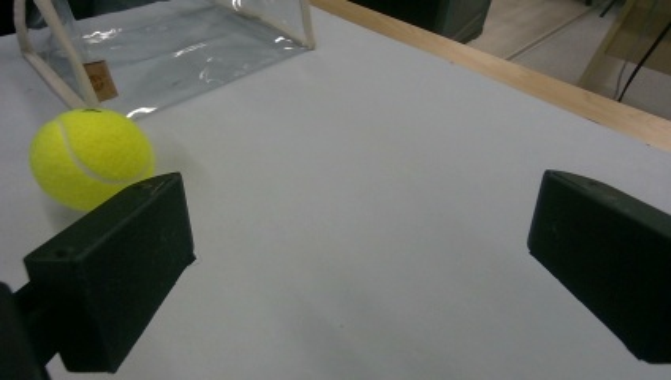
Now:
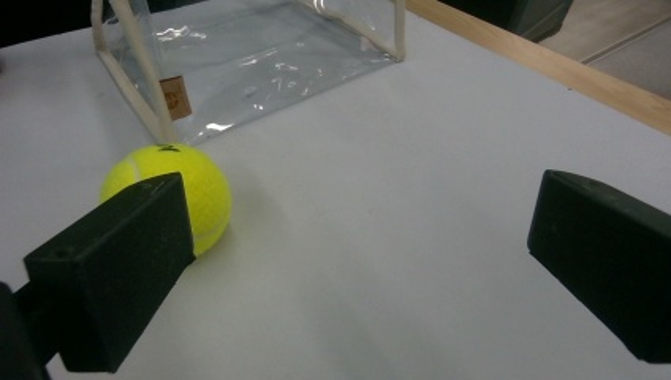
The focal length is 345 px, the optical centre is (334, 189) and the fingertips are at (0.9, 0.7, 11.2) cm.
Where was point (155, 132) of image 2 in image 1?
[82, 107]
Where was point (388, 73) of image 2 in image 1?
[301, 60]
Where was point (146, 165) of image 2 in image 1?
[71, 125]
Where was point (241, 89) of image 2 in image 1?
[167, 78]
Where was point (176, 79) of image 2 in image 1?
[99, 64]
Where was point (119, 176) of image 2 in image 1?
[46, 138]
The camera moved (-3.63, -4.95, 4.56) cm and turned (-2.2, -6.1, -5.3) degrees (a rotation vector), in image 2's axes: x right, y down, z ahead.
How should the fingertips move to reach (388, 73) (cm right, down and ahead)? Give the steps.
Match in image 1: (301, 60)
Lens distortion: small
Corrected for the turn = (301, 60) rotated by (2.2, 6.1, 5.3) degrees = (350, 44)
Parallax in x = 350 - 388 = -38 px
Pixels from centre = 350 - 334 = 16 px
Depth = (focal length * move right - pixels from centre * move ahead) / parallax = (345 * (-3.63) - 16 * 4.56) / (-38) = (-1252.35 - 72.96) / (-38) = -1325.31 / (-38) = 34.9 cm
Right of the camera = (x - centre x) * depth / focal length = (388 - 334) * 34.9 / 345 = 5.5 cm
Down from the camera = (y - centre y) * depth / focal length = (73 - 189) * 34.9 / 345 = -11.7 cm
Offset = (right, down, depth) - fingertips = (5.5, -11.7, 34.9) - (0.9, 0.7, 11.2) = (4.6, -12.4, 23.7) cm
Between the fingers? no
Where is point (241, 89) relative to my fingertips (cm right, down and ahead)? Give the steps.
Match in image 1: (167, 78)
Lens distortion: small
Corrected for the turn = (167, 78) rotated by (2.2, 6.1, 5.3) degrees = (219, 55)
Parallax in y = 55 - 89 = -34 px
Pixels from centre = 55 - 189 = -134 px
Depth = (focal length * move down - pixels from centre * move ahead) / parallax = (345 * (-4.95) - (-134) * 4.56) / (-34) = (-1707.75 - (-611.04)) / (-34) = -1096.71 / (-34) = 32.3 cm
Right of the camera = (x - centre x) * depth / focal length = (241 - 334) * 32.3 / 345 = -8.7 cm
Down from the camera = (y - centre y) * depth / focal length = (89 - 189) * 32.3 / 345 = -9.4 cm
Offset = (right, down, depth) - fingertips = (-8.7, -9.4, 32.3) - (0.9, 0.7, 11.2) = (-9.6, -10.1, 21.1) cm
Between the fingers? no
